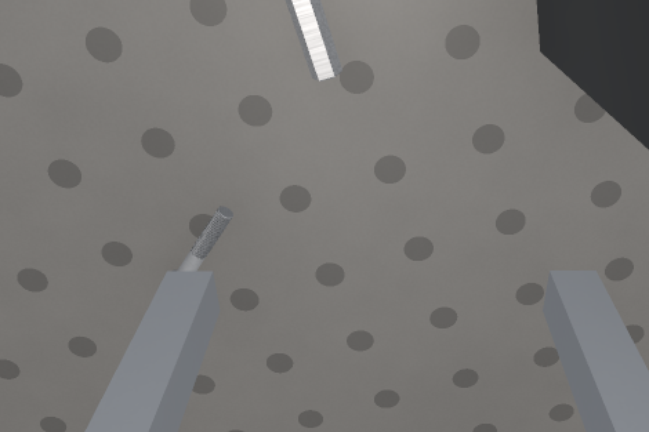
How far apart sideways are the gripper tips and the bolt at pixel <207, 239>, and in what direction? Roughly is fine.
5 cm left
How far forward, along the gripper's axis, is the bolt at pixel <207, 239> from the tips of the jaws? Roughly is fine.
approx. 4 cm
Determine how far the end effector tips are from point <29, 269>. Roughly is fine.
approx. 12 cm
